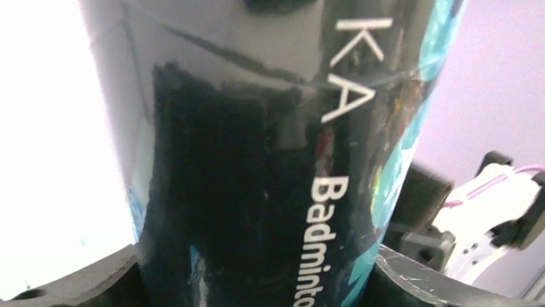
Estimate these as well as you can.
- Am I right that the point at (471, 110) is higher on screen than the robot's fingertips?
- Yes.
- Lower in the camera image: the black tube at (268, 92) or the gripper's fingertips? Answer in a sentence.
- The gripper's fingertips are lower in the camera image.
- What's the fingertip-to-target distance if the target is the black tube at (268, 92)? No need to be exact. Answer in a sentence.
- The straight-line distance between the gripper tips and the black tube at (268, 92) is 100 mm.
